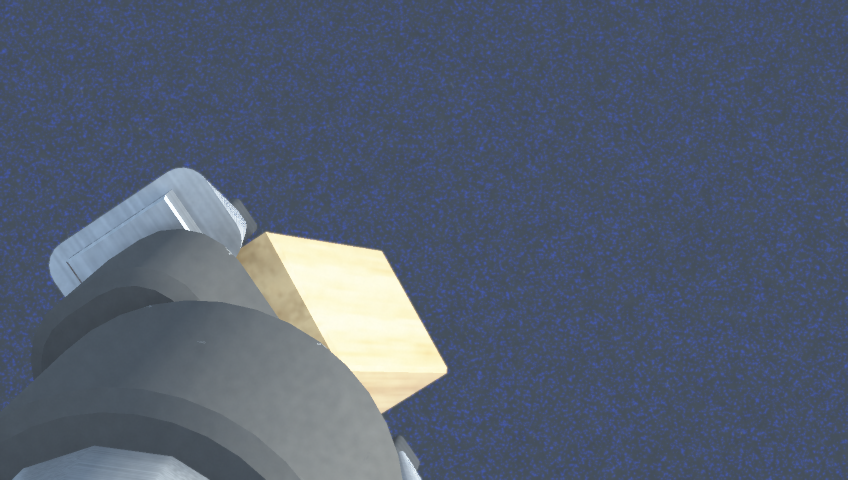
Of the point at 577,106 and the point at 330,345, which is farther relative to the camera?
the point at 577,106

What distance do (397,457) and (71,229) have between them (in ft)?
5.473

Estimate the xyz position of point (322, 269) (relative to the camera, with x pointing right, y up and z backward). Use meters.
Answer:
(-0.021, -0.006, -0.499)

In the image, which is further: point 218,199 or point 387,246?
point 387,246

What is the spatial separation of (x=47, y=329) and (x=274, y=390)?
0.059 m

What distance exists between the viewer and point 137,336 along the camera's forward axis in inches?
15.06

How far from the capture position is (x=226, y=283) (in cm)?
42.5

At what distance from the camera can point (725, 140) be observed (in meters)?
2.108

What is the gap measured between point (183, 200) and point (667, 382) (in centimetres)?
152.4

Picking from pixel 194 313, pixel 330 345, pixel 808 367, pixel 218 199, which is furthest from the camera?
pixel 808 367

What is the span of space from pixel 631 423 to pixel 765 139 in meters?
0.332

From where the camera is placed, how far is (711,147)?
6.899 ft

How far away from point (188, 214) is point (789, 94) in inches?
68.59

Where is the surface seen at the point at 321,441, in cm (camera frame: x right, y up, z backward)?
(-1.6, -3.1, -36.9)

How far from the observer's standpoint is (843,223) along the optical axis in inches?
80.69

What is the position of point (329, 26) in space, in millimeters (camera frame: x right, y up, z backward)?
(-87, 197, -2194)

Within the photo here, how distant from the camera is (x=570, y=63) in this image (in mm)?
2165

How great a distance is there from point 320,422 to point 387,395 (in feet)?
0.503

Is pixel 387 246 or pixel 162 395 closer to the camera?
pixel 162 395

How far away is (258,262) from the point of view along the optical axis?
48.3cm

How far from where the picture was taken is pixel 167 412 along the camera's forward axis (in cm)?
35.1

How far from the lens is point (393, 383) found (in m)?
0.518

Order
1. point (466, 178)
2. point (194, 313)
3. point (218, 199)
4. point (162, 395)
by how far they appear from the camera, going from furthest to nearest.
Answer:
point (466, 178) > point (218, 199) > point (194, 313) > point (162, 395)
